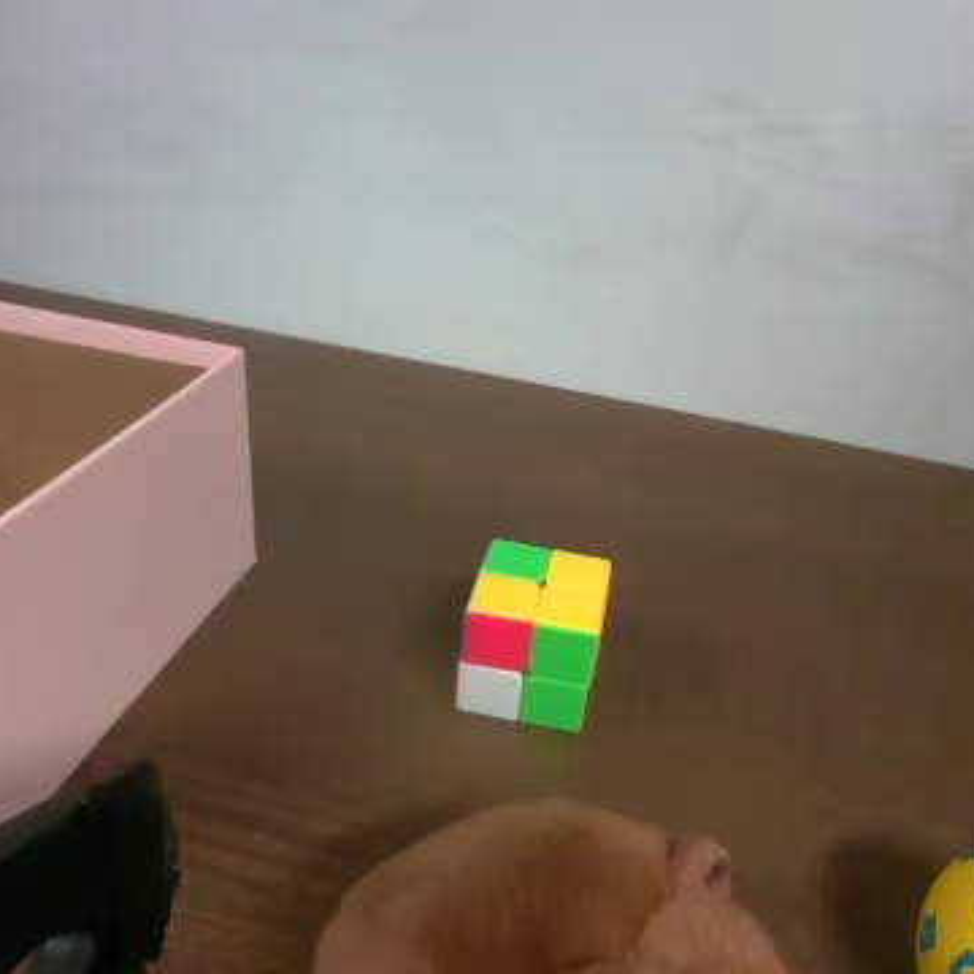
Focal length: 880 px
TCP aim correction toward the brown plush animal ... 1.1 cm left; 10.7 cm down
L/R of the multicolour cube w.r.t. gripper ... left
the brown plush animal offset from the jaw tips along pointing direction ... 8.1 cm
